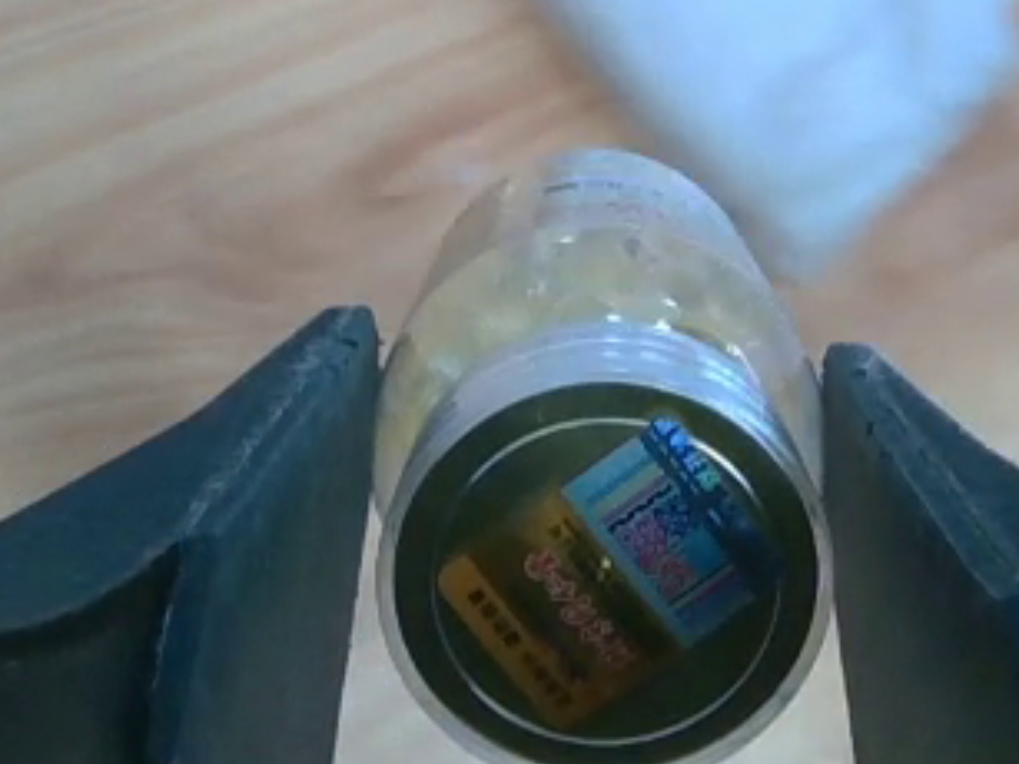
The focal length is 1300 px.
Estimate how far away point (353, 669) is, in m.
0.31
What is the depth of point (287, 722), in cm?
10.4
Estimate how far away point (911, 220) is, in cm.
42.7
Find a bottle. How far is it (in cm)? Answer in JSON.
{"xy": [599, 440], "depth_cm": 11.7}
